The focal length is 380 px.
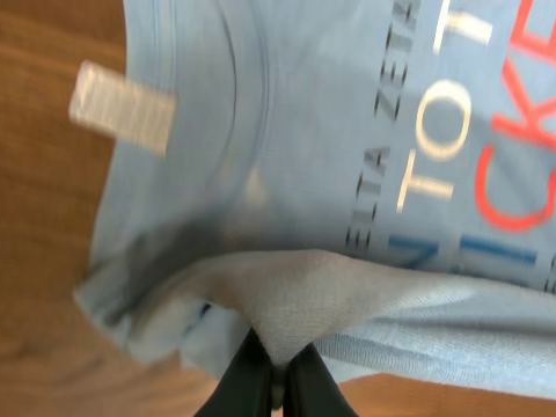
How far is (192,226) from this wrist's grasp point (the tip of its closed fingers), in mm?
82

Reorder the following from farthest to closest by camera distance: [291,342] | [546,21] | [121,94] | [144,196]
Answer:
[546,21], [121,94], [144,196], [291,342]

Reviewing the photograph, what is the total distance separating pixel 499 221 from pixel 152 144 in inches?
6.98

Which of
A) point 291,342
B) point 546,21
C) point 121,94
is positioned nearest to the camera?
point 291,342

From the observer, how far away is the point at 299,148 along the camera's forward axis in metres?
0.169

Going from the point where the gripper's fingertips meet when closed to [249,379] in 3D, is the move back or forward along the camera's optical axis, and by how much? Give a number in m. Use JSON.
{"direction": "back", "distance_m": 0.030}

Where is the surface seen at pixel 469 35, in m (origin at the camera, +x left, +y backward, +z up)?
(-0.103, -0.201, 0.093)

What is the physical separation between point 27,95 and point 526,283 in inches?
10.40

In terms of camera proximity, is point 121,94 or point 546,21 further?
point 546,21

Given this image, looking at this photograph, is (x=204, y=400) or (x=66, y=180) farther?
(x=204, y=400)

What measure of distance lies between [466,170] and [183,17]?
154 millimetres

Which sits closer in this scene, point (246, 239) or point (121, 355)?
point (246, 239)

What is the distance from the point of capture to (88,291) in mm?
200

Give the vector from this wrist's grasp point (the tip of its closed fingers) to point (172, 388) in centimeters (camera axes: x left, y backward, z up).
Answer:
(6.1, -12.2, -7.1)

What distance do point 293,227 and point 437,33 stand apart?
5.16 inches

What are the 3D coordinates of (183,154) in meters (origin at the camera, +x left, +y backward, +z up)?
(0.048, -0.192, 0.027)

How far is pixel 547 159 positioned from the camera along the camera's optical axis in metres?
0.183

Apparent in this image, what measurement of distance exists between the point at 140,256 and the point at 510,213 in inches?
6.91

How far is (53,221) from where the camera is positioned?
7.56 inches

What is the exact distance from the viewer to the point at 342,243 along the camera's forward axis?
0.572 feet

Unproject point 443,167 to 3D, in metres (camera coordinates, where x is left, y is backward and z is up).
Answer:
(-0.077, -0.176, 0.019)

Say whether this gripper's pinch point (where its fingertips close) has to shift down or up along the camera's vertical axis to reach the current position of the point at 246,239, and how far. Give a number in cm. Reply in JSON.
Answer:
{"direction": "up", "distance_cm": 2.0}

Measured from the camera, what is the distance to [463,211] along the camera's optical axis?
0.179 meters

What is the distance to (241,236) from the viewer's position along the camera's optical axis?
0.166m

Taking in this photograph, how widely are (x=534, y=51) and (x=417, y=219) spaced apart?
0.125 metres

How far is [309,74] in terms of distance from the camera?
0.635 feet

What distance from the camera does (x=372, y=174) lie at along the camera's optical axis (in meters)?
0.170
